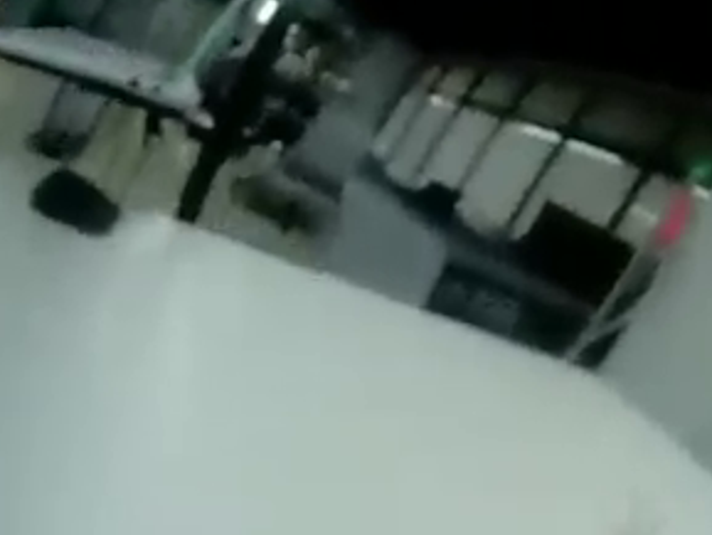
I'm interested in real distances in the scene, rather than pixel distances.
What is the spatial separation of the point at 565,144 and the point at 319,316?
400.9 cm

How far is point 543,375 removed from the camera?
71.7 cm

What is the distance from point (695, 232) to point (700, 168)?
713 mm

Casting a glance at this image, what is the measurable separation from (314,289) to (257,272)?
75 mm

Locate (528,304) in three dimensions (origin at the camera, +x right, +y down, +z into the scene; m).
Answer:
(0.831, 0.175, 2.402)

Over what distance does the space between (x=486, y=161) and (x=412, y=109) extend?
1.338 metres

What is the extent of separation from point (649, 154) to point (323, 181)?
7.584 feet

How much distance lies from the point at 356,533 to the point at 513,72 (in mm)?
5090

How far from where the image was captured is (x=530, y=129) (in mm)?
4302

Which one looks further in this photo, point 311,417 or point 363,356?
point 363,356

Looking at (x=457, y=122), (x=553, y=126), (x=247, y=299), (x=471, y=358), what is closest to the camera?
(x=247, y=299)

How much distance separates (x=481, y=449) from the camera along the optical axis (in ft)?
1.331

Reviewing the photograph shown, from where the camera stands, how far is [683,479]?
1.789 feet

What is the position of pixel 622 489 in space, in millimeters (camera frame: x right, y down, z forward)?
(261, 226, 439)

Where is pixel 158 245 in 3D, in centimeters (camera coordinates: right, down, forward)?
(-20.3, -2.8, 49.9)

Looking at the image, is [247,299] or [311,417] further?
[247,299]

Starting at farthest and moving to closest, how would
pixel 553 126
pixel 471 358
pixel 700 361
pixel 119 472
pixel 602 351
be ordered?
pixel 553 126 → pixel 602 351 → pixel 700 361 → pixel 471 358 → pixel 119 472

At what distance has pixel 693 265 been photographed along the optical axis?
2451 mm

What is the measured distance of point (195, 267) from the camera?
19.45 inches

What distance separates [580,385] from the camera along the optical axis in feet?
2.544

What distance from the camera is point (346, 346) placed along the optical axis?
0.492 metres

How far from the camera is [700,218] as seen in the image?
8.261 ft

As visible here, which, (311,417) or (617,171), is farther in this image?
(617,171)
